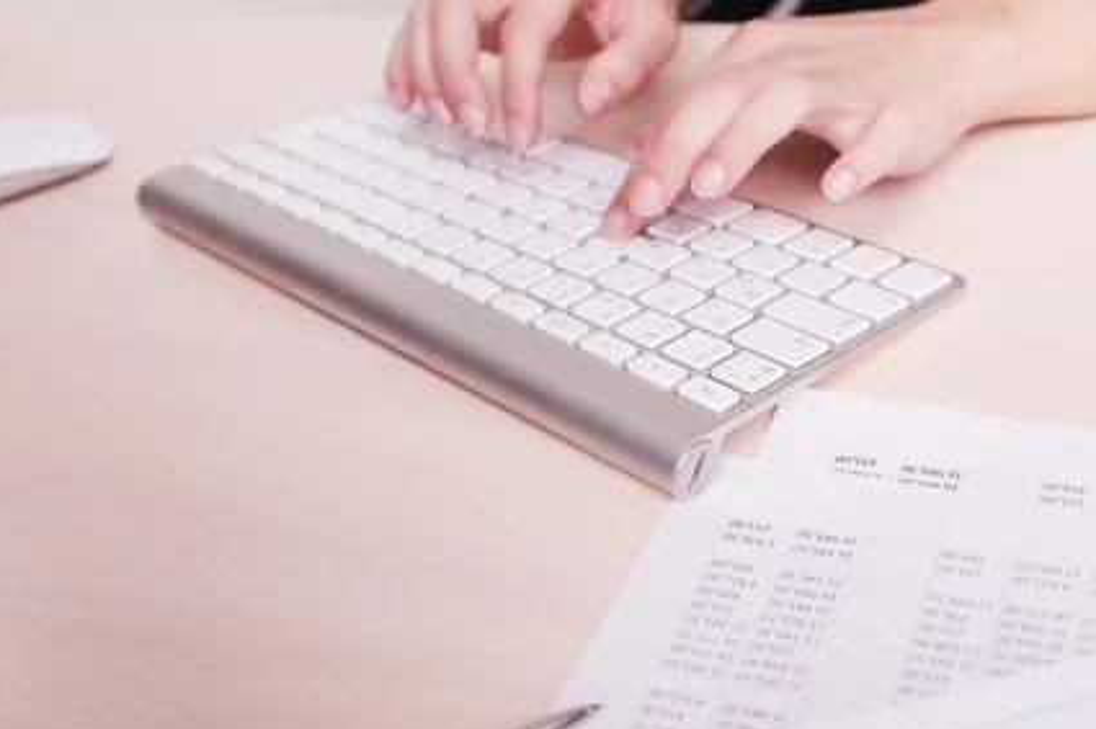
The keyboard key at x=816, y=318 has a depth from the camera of 59.3 centimetres.
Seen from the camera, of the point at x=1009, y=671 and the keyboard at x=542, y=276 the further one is the keyboard at x=542, y=276.
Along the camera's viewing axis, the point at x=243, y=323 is 64.9 centimetres out.
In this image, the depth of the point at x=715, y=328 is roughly 59.0 centimetres.
